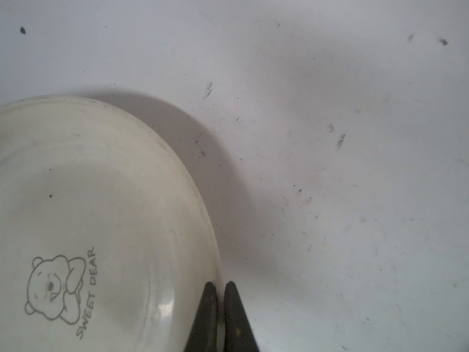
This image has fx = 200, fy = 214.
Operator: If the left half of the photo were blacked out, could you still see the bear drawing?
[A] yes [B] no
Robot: B
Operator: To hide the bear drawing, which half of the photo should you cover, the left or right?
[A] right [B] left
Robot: B
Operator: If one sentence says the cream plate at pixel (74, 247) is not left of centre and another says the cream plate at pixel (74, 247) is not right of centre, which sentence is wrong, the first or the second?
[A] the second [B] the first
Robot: B
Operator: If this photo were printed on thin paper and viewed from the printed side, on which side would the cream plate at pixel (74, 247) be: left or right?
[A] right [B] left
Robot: B
